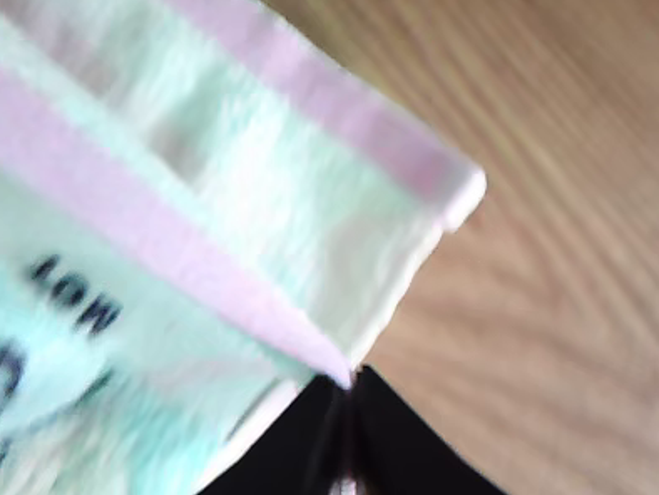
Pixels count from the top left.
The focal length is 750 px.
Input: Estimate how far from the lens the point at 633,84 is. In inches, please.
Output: approximately 7.0 inches
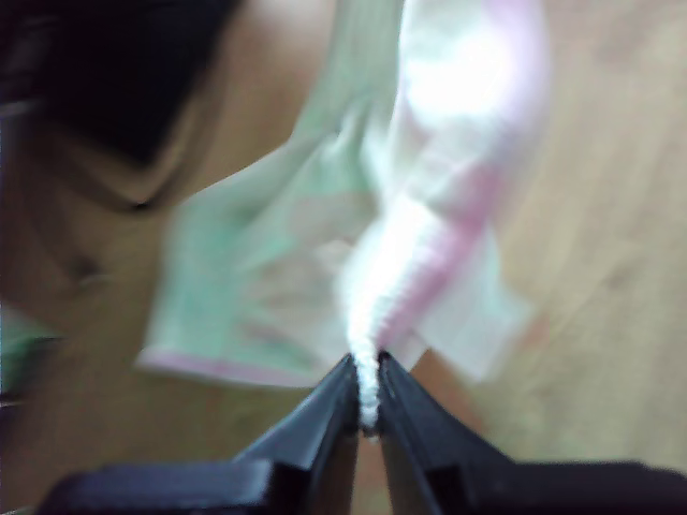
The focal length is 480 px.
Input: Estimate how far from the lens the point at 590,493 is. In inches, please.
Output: approximately 2.1 inches
